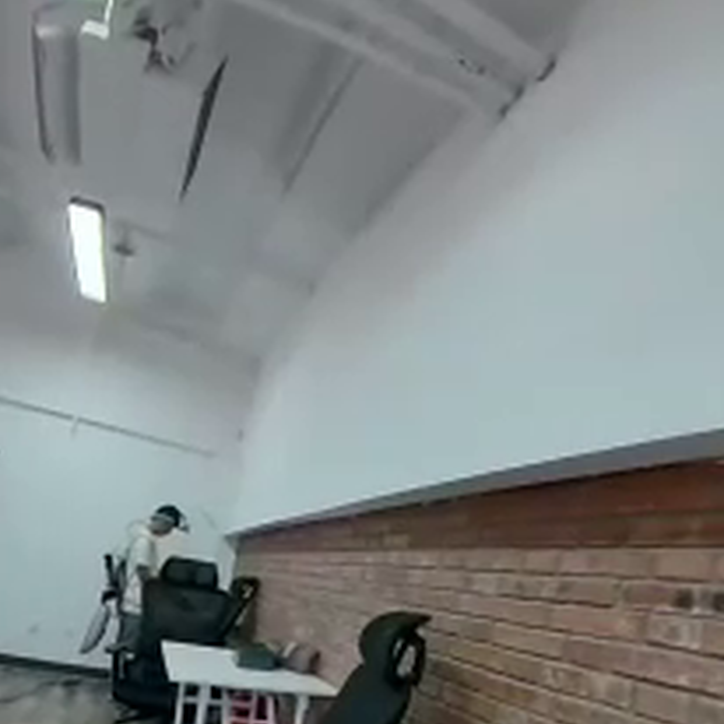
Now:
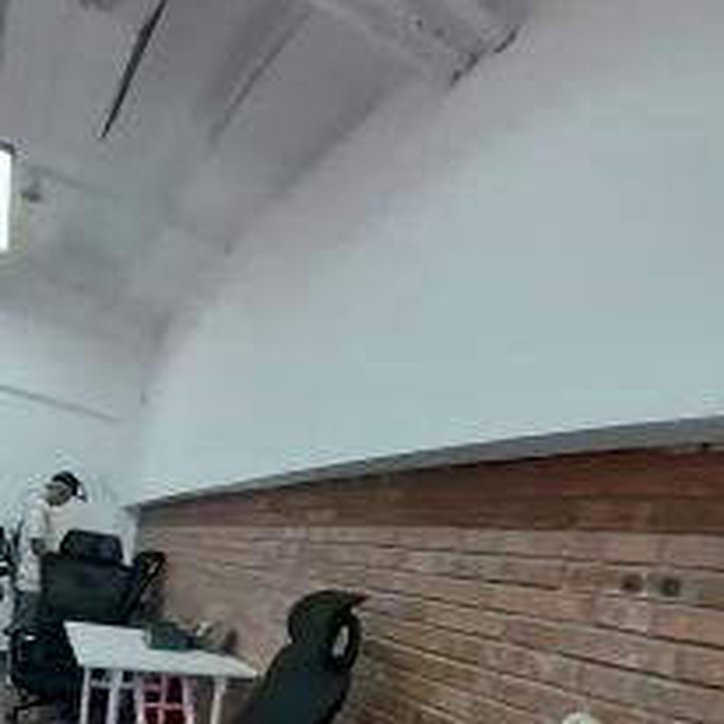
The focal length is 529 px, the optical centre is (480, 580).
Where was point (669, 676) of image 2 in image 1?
[721, 696]
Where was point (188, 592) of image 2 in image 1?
[278, 615]
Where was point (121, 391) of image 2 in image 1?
[220, 428]
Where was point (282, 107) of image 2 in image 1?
[348, 153]
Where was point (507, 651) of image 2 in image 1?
[565, 671]
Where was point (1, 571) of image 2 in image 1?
[109, 595]
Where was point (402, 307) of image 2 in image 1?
[463, 337]
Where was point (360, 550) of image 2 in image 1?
[431, 572]
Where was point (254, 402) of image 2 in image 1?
[335, 434]
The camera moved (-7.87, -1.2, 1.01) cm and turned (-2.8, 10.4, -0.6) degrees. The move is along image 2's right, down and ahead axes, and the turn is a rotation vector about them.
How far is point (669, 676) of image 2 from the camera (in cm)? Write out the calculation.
Same point in image 1: (721, 696)
Lens distortion: too large to triangulate
Estimated depth ≈ 81.4 cm
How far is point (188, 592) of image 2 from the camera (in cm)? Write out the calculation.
Same point in image 1: (278, 615)
Lens distortion: too large to triangulate
Estimated depth ≈ 259.8 cm
